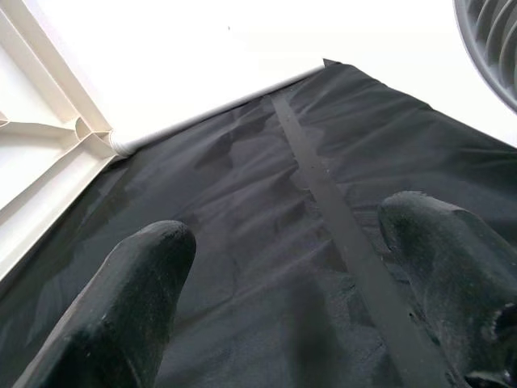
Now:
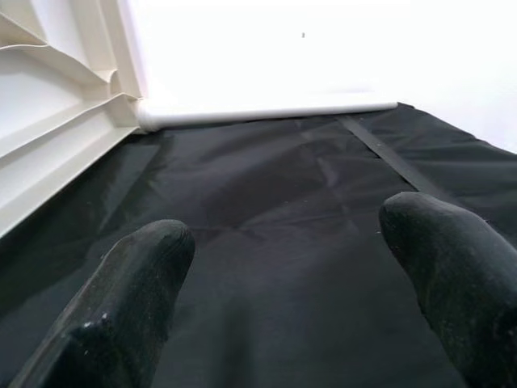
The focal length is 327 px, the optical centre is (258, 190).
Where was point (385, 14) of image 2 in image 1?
out of view
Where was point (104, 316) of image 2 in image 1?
on the gripper
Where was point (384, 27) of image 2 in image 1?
out of view
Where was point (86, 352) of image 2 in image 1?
on the gripper
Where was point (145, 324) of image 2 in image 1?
on the gripper
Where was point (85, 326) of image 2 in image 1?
on the gripper
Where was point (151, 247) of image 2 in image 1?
on the gripper
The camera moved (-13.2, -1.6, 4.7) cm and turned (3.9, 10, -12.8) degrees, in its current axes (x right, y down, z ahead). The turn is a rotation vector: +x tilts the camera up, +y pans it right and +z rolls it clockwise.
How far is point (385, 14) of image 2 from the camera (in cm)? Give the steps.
In image 1: out of view, so can't triangulate
Estimated depth ≈ 47.8 cm
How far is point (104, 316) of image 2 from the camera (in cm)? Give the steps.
In image 1: it moves with the camera, so can't triangulate
Estimated depth ≈ 5.9 cm
